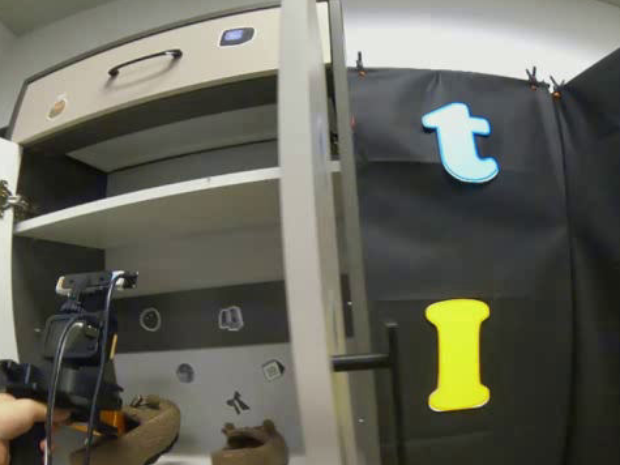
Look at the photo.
Measure how much further back pixel (474, 427) is relative to pixel (214, 222). [m]

0.246 metres

Measure how much further back pixel (351, 171) is relative to pixel (291, 212). [m]

0.258 metres

Measure how much further back pixel (503, 303) is relative to pixel (199, 224). [m]

0.334 metres

Pixel (234, 179) is how far from the camera? [m]

0.497 metres

Measure pixel (234, 179) to pixel (474, 427), straight line. [m]

0.953 metres

